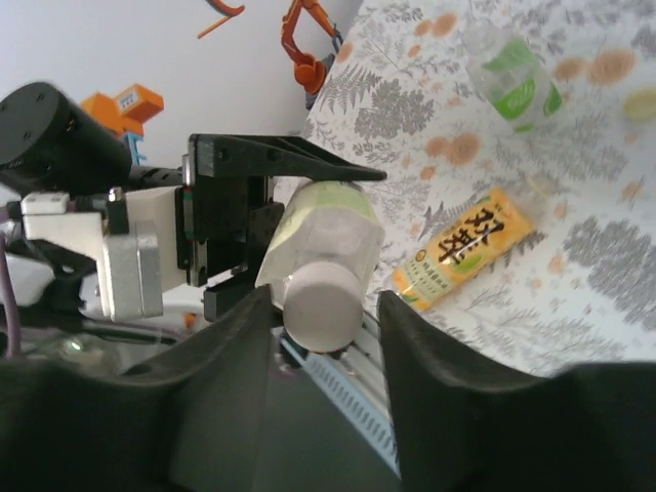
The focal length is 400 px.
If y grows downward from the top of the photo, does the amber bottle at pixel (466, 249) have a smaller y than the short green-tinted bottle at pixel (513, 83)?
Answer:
no
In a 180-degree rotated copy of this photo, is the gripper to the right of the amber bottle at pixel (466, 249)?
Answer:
yes
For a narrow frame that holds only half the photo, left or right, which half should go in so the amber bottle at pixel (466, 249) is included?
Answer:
right
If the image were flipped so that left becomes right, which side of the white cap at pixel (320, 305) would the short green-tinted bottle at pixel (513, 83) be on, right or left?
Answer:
left
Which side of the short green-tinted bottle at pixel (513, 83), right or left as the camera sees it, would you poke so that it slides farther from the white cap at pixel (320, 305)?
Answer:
left
